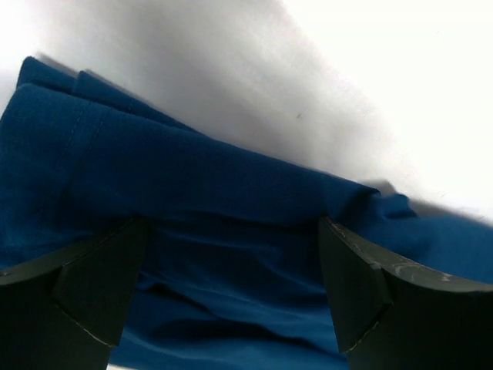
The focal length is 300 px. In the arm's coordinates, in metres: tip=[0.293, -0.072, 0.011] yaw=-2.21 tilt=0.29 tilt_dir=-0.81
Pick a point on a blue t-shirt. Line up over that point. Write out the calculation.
Blue t-shirt: at (229, 297)
Where the gripper would land: (229, 221)
Gap right in the image ≈ -0.001 m
Gap up in the image ≈ -0.034 m
Image right, in the arm's axes = (cos(yaw), sin(yaw)) = (cos(-2.21), sin(-2.21)) = (-0.597, -0.803)
Image up, in the arm's axes = (-sin(yaw), cos(yaw)) = (0.803, -0.597)
Move = gap right × image right + gap up × image up = -0.001 × (-0.597, -0.803) + (-0.034) × (0.803, -0.597) = (-0.027, 0.021) m
Target = tip + move = (0.293, -0.072) + (-0.027, 0.021) = (0.266, -0.051) m
Distance to move = √((-0.027)² + 0.021²) = 0.034 m
Already lined up (within 0.02 m)? 0.034 ≥ 0.02, so no
